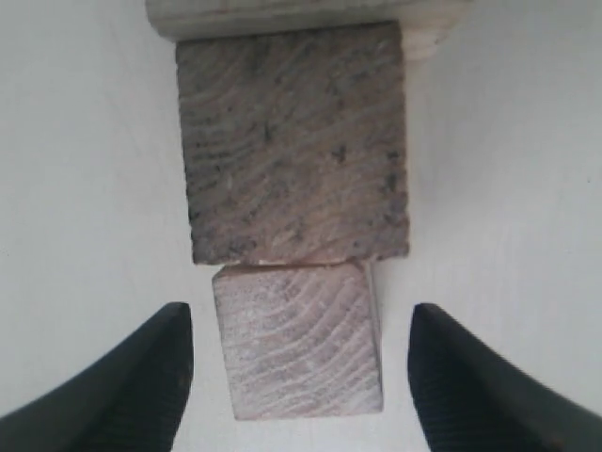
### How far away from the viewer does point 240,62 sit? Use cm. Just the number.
9.6

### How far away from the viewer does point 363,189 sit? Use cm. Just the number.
9.6

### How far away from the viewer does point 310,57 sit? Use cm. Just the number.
9.4

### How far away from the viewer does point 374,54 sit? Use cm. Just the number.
9.2

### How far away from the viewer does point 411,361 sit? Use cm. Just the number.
11.7

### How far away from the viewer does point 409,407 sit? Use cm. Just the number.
15.5

